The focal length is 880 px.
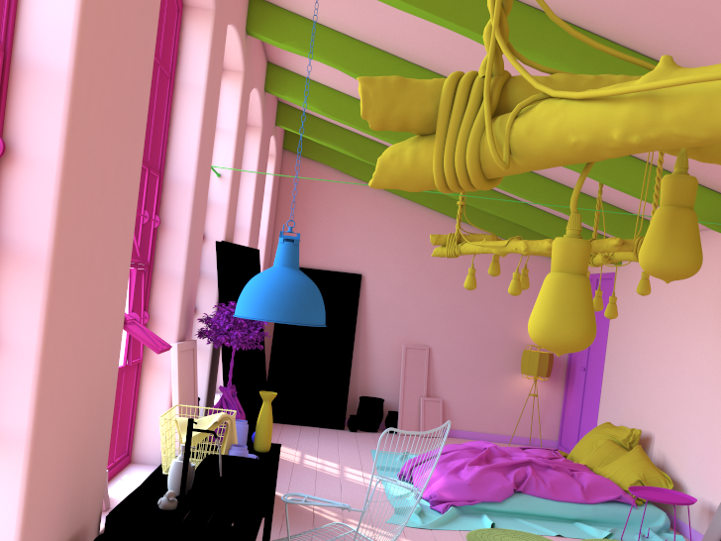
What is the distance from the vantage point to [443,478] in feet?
27.2

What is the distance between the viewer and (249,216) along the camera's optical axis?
30.5 feet

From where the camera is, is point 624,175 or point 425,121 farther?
point 624,175

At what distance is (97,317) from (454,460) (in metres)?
6.04

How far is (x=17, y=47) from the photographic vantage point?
2867mm

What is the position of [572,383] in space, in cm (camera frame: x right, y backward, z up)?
(305, -1242, -163)

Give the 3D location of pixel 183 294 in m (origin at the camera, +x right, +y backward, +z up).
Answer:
(-1.09, -5.46, -0.15)

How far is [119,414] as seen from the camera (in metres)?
5.02

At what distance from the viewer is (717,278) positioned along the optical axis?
8131 mm

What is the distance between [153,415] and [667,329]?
5.90 m

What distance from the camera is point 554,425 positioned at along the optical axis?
12.7 m

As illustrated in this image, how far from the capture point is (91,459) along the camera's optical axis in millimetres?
3612

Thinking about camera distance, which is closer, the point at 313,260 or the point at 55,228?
the point at 55,228

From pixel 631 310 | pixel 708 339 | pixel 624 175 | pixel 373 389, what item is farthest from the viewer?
pixel 373 389

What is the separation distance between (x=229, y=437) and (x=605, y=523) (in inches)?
184

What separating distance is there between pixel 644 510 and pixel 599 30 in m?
4.81

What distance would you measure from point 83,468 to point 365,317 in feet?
30.3

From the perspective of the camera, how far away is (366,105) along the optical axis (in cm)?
144

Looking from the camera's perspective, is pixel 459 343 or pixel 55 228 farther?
pixel 459 343

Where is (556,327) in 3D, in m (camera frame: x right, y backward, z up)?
(0.28, -1.26, -0.08)

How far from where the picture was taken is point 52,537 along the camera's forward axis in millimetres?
3175

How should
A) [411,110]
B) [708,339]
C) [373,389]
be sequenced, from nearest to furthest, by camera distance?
1. [411,110]
2. [708,339]
3. [373,389]

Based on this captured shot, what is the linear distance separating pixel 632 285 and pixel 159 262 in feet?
22.1
